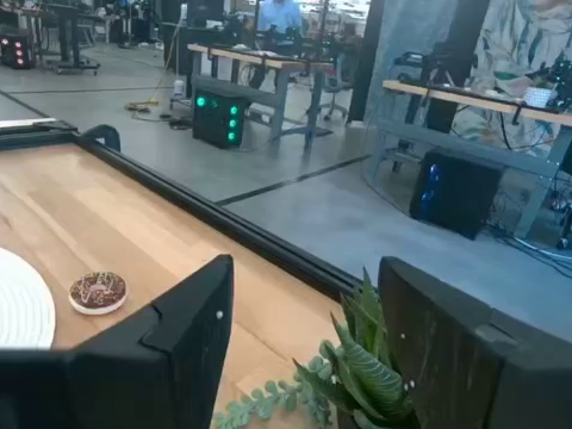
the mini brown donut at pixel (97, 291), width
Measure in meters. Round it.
0.05 meters
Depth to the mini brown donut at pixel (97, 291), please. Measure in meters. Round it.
0.35 meters
